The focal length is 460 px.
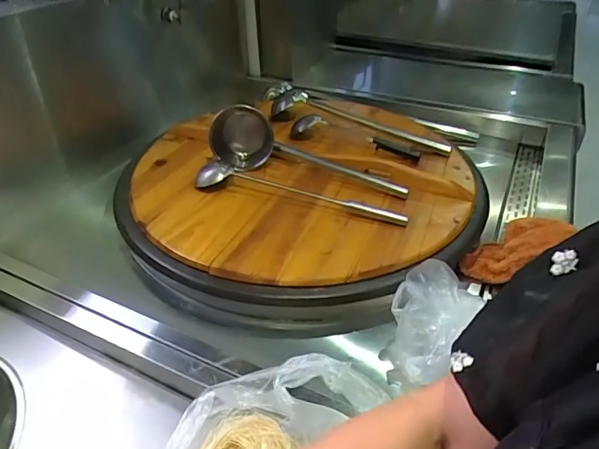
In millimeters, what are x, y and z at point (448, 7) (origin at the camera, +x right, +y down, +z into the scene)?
(758, -1110, 2332)

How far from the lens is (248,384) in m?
0.497

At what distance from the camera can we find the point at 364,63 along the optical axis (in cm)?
201.5

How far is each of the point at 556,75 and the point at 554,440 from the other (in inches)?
69.95

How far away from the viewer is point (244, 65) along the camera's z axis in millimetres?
1541

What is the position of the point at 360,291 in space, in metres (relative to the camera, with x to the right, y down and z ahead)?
(0.101, 0.113, 0.763)

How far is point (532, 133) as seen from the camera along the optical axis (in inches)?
53.35

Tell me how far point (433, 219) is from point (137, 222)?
1.896 feet

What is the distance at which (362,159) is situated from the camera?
3.329ft

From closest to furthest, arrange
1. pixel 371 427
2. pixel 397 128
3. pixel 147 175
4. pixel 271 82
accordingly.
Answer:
pixel 371 427 → pixel 147 175 → pixel 397 128 → pixel 271 82

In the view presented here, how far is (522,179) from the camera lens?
47.08 inches

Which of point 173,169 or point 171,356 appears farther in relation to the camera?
point 173,169

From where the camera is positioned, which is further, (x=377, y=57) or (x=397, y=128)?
(x=377, y=57)

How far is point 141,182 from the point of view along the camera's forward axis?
104.5 cm

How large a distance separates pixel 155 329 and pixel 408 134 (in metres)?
0.755

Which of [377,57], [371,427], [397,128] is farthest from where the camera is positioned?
[377,57]

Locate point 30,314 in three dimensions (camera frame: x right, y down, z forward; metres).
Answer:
(-0.457, 0.154, 0.777)

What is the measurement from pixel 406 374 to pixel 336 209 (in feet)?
1.147

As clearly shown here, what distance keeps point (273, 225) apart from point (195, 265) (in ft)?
0.534

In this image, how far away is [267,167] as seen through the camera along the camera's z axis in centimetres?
107.8

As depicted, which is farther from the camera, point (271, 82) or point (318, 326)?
point (271, 82)

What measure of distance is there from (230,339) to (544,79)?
1494 millimetres

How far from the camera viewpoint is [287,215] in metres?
0.908
